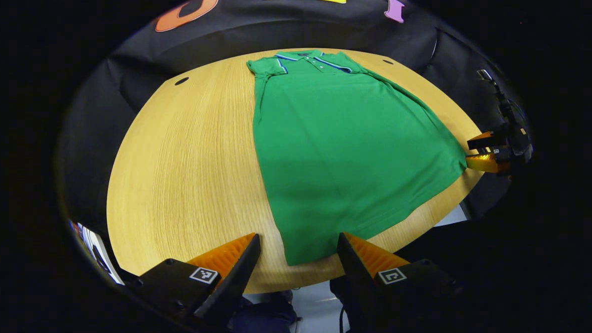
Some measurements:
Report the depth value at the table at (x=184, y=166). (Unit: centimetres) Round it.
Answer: 19 centimetres
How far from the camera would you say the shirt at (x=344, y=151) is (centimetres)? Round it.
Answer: 20 centimetres
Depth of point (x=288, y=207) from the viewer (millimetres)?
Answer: 164 millimetres
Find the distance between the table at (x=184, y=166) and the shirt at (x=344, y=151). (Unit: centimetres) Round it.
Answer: 22 centimetres
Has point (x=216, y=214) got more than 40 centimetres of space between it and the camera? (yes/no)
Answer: No
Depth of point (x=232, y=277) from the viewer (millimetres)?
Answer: 68 millimetres
